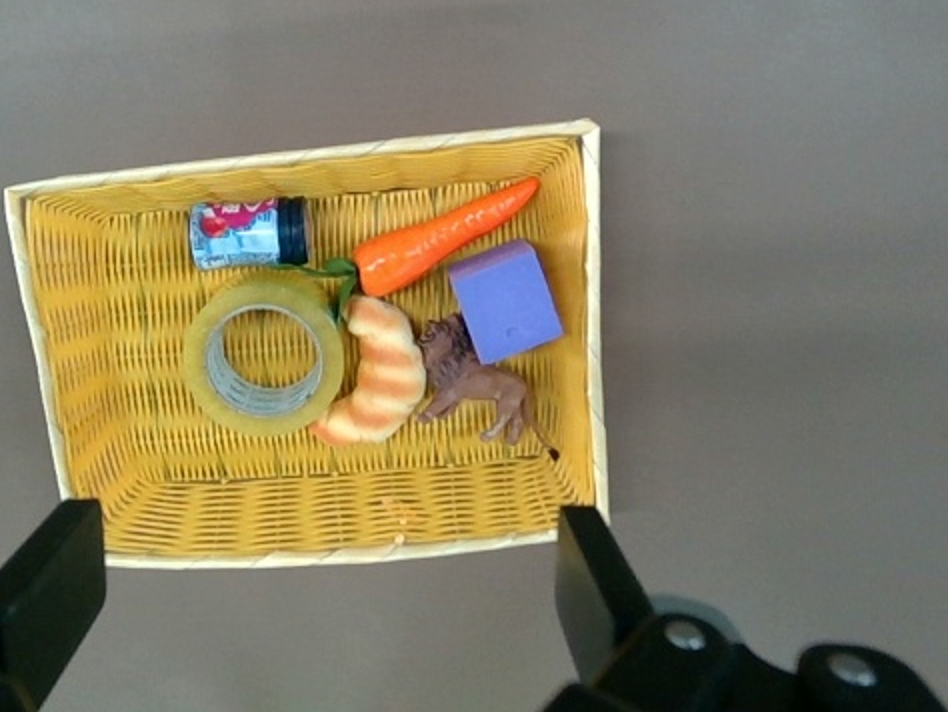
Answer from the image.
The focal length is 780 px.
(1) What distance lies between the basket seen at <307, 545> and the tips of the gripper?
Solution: About 42.2 centimetres straight-line.
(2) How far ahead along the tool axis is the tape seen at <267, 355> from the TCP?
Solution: Something like 42.0 centimetres.
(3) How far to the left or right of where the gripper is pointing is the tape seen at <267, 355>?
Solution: Around 7.8 centimetres left.
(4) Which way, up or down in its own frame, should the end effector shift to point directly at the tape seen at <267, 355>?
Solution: To aim directly at the tape seen at <267, 355>, the end effector must shift, in its own frame, down.
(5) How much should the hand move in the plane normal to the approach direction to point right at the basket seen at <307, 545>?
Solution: It's 4.4 centimetres left and 20.2 centimetres down in the gripper's frame.
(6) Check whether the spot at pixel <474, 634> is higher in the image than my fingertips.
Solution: No.
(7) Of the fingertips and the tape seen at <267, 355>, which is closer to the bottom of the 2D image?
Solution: The fingertips are nearer the bottom of the 2D image than the tape seen at <267, 355>.
